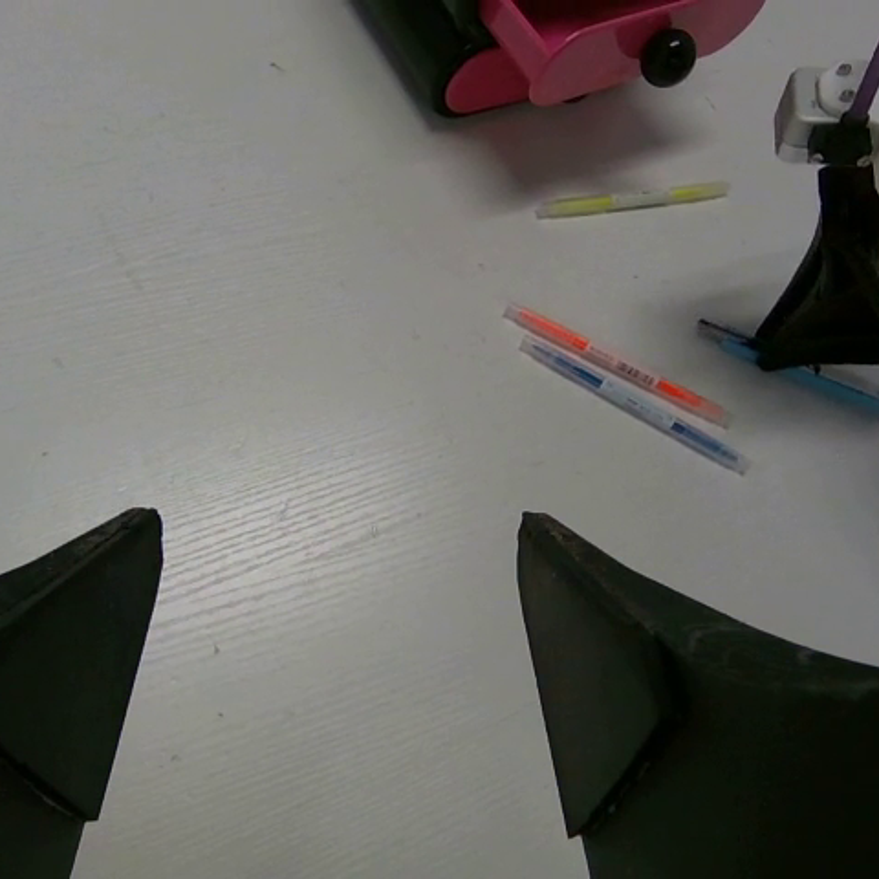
> how much to nudge the hand left or right for the black knob @ (671, 54)
right by 18.0 cm
> Would moving the gripper 10 cm in its pointing direction leave it still before the orange pen @ (544, 328)?
yes
> How far ahead of the fingertips is the black knob @ (671, 54), measured along the gripper's pointing direction?
35.1 cm
> The gripper must shift which way to line up with the orange pen @ (544, 328), left or right?
right
